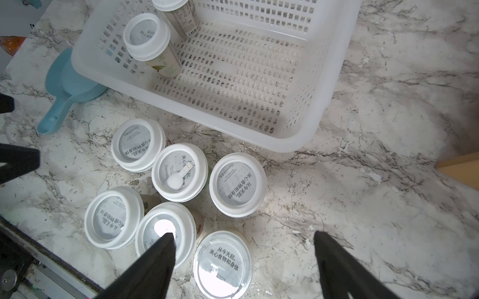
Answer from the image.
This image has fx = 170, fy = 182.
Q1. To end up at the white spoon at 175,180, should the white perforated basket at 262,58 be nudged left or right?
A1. Left.

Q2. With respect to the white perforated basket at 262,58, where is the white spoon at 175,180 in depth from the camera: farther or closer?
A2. Closer.

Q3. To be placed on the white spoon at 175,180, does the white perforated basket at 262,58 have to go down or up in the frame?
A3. Down.

